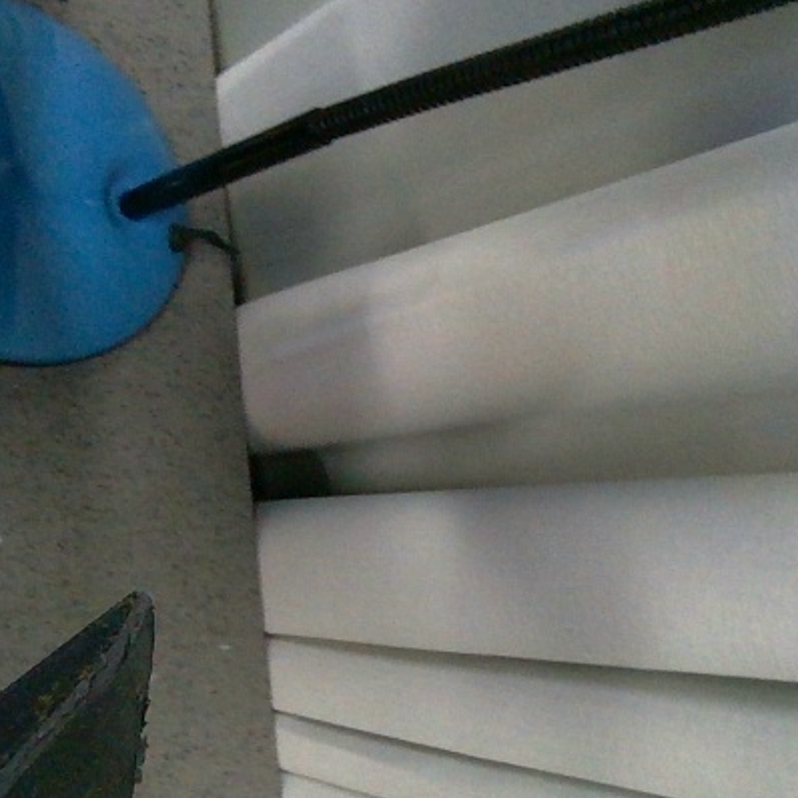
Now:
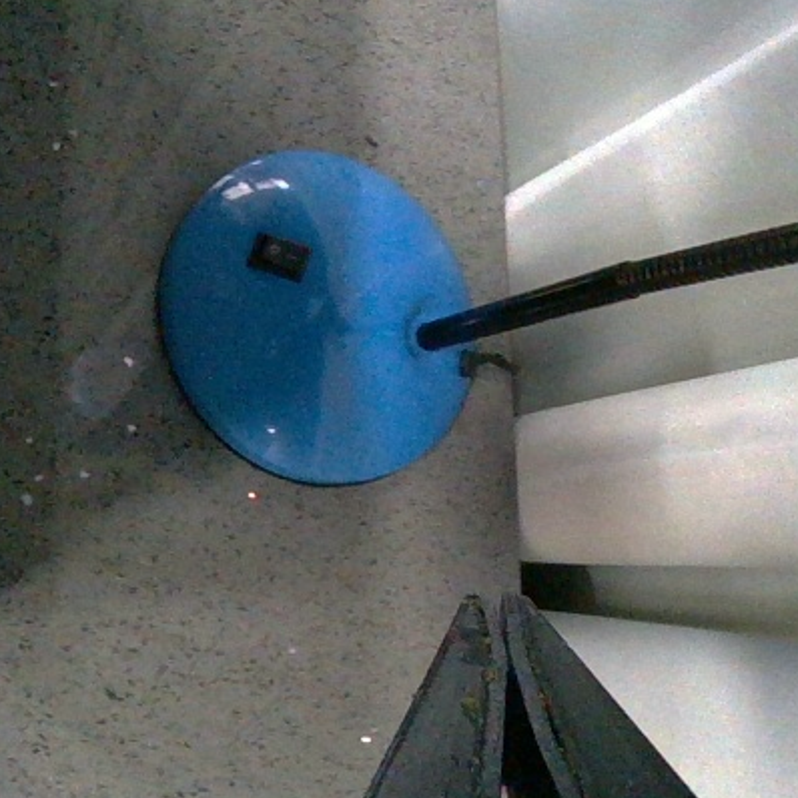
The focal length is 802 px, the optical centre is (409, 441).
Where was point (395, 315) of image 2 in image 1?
[93, 181]
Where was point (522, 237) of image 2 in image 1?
[234, 116]
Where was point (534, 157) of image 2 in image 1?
[247, 38]
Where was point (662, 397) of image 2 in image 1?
[371, 266]
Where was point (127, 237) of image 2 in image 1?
out of view
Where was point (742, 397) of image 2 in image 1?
[439, 257]
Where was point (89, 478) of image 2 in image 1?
out of view
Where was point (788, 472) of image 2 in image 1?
[478, 319]
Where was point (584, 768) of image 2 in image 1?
on the gripper
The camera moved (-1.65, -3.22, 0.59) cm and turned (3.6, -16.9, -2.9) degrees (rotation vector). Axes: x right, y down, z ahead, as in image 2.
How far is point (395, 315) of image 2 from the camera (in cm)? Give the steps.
Same point in image 1: (93, 181)
Lens distortion: small
Without the rotation = (93, 181) rotated by (-3.6, 16.9, 2.9) degrees = (358, 242)
Parallax in y = 242 − 315 = -73 px
Pixels from centre = 242 − 441 = -199 px
Depth = (focal length × move down − pixels from centre × move ahead) ÷ parallax = (802 × (-3.22) − (-199) × 0.59) ÷ (-73) = (-2582.44 − (-117.41)) ÷ (-73) = -2465.03 ÷ (-73) = 33.8 cm
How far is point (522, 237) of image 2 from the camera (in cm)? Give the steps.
Same point in image 1: (234, 116)
Lens distortion: small
Without the rotation = (234, 116) rotated by (-3.6, 16.9, 2.9) degrees = (489, 176)
Parallax in y = 176 − 237 = -61 px
Pixels from centre = 176 − 441 = -265 px
Depth = (focal length × move down − pixels from centre × move ahead) ÷ parallax = (802 × (-3.22) − (-265) × 0.59) ÷ (-61) = (-2582.44 − (-156.35)) ÷ (-61) = -2426.09 ÷ (-61) = 39.8 cm
